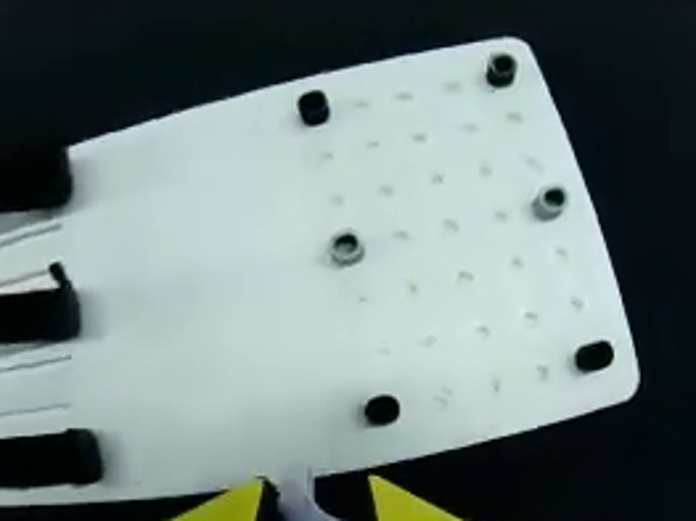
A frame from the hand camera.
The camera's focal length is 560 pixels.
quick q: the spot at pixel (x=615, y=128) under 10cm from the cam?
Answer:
No.
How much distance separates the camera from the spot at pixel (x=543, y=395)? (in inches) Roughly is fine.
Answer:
8in.
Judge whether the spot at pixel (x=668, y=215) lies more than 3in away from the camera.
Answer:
Yes.
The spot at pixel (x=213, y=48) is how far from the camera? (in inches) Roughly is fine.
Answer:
10in.
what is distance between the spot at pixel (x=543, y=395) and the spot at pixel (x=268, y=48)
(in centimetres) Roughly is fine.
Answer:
19cm.
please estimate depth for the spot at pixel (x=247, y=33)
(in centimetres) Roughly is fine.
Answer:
25cm.
